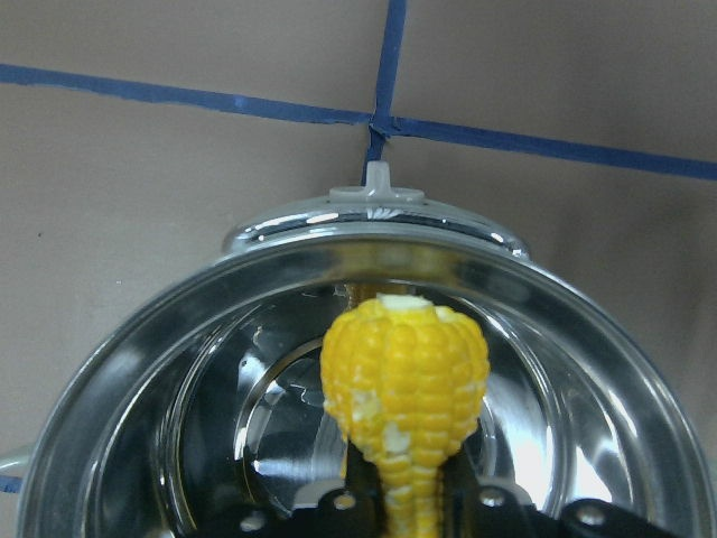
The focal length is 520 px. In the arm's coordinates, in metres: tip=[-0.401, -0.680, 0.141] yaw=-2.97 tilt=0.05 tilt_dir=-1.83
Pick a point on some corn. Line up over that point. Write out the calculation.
Corn: at (404, 359)
Spot straight below the gripper: (379, 353)
Offset right in the image ≈ -0.001 m
Offset up in the image ≈ 0.037 m
Image right, in the arm's axes = (cos(yaw), sin(yaw)) = (cos(-2.97), sin(-2.97)) = (-0.985, -0.171)
Image up, in the arm's axes = (-sin(yaw), cos(yaw)) = (0.171, -0.985)
Move = offset right · image right + offset up · image up = -0.001 · (-0.985, -0.171) + 0.037 · (0.171, -0.985) = (0.007, -0.036) m
Goal = tip + move = (-0.401, -0.680) + (0.007, -0.036) = (-0.394, -0.716) m
Distance to move = √(0.007² + (-0.036)²) = 0.037 m
Lined up before moving (within 0.02 m)? 0.037 ≥ 0.02, so no
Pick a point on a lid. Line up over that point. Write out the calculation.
Lid: at (193, 417)
Spot straight below the gripper: (379, 353)
Offset right in the image ≈ -0.090 m
Offset up in the image ≈ -0.013 m
Image right, in the arm's axes = (cos(yaw), sin(yaw)) = (cos(-2.97), sin(-2.97)) = (-0.985, -0.171)
Image up, in the arm's axes = (-sin(yaw), cos(yaw)) = (0.171, -0.985)
Move = offset right · image right + offset up · image up = -0.090 · (-0.985, -0.171) + (-0.013) · (0.171, -0.985) = (0.086, 0.028) m
Goal = tip + move = (-0.401, -0.680) + (0.086, 0.028) = (-0.315, -0.652) m
Distance to move = √(0.086² + 0.028²) = 0.090 m
Lined up before moving (within 0.02 m)? 0.090 ≥ 0.02, so no
